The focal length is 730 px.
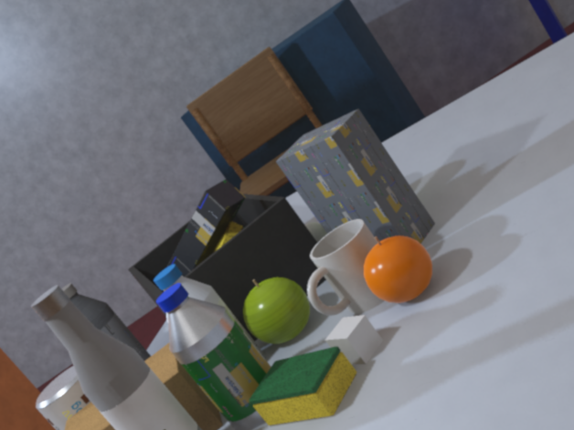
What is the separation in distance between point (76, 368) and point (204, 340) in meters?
0.119

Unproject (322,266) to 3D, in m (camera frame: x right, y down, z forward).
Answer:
(0.038, 0.055, 0.790)

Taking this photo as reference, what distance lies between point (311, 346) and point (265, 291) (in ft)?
0.265

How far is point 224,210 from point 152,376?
0.300m

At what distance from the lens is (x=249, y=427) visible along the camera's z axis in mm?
728

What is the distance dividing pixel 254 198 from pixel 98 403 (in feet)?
1.402

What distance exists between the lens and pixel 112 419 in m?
0.673

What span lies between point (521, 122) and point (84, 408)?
0.670m

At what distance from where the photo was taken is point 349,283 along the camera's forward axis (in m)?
0.785

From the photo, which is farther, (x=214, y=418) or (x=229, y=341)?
(x=214, y=418)

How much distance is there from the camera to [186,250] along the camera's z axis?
1.012 metres

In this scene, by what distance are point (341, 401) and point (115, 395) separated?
0.205 m

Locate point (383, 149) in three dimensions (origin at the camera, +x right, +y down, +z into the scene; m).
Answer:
(0.112, -0.077, 0.854)

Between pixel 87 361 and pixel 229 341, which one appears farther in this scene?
pixel 229 341

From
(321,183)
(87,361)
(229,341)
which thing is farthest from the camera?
(321,183)

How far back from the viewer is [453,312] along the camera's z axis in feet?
2.230

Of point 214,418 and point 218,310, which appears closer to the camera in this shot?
point 218,310

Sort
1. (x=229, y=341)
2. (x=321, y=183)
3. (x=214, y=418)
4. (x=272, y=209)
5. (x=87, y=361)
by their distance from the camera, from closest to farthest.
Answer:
(x=87, y=361), (x=229, y=341), (x=214, y=418), (x=321, y=183), (x=272, y=209)

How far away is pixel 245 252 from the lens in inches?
35.82

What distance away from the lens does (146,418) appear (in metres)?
0.671

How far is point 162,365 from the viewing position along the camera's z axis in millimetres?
801

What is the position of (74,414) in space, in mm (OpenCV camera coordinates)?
(-245, 230, 846)

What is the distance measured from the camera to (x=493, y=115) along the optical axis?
109.7 centimetres
